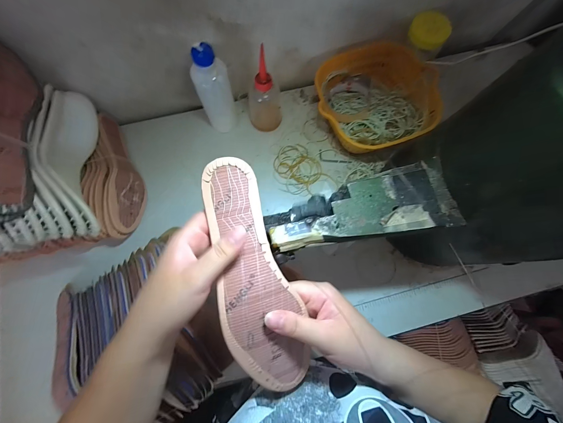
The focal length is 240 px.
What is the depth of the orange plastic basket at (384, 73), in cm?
47.3
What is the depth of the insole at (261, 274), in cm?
23.9
